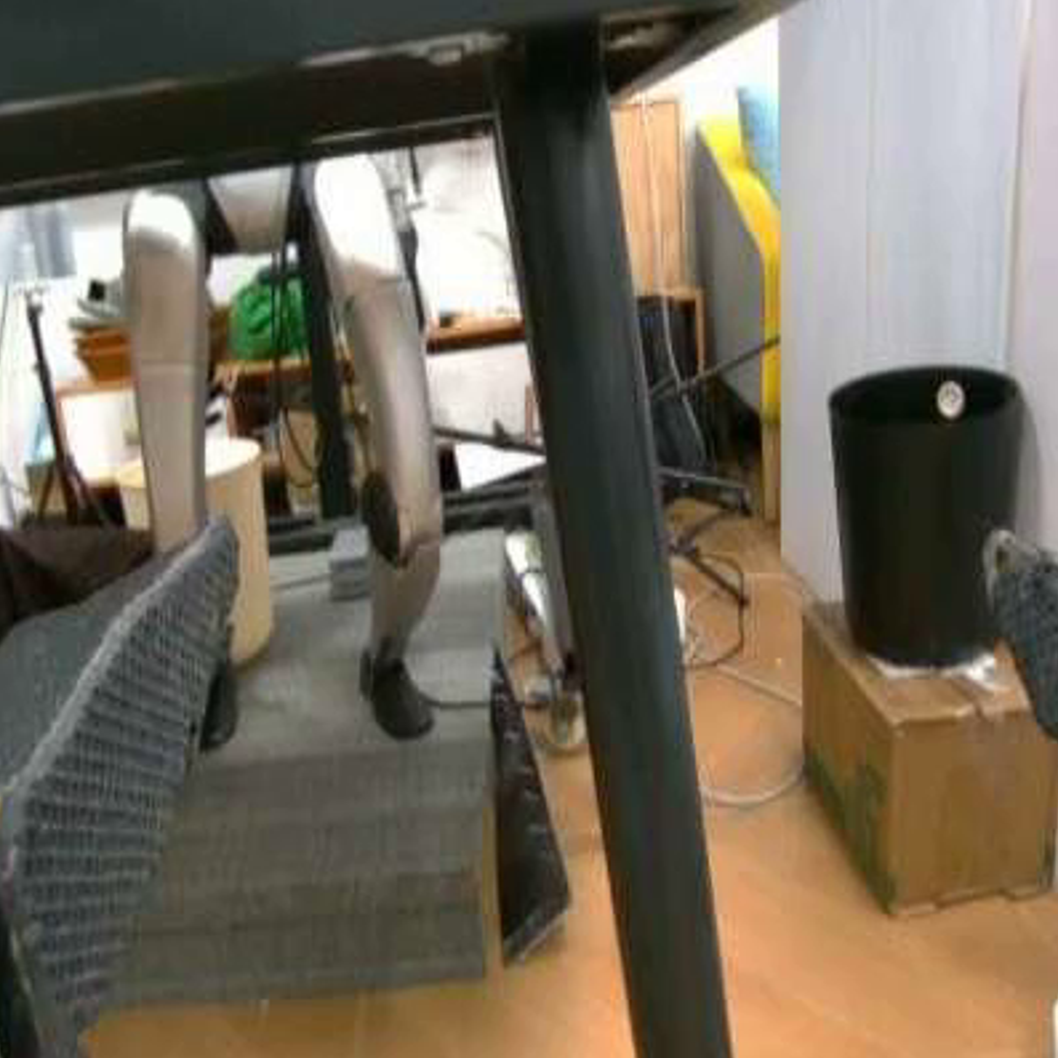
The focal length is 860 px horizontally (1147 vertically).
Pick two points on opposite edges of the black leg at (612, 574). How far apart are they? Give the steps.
Physical size ≈ 4.1 cm
Edge pixels: (569, 580), (664, 567)
Size in the image = √((664 − 569)² + (580 − 567)²) = 96 px
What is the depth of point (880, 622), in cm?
105.9
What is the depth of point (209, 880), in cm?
102.2
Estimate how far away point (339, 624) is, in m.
1.575
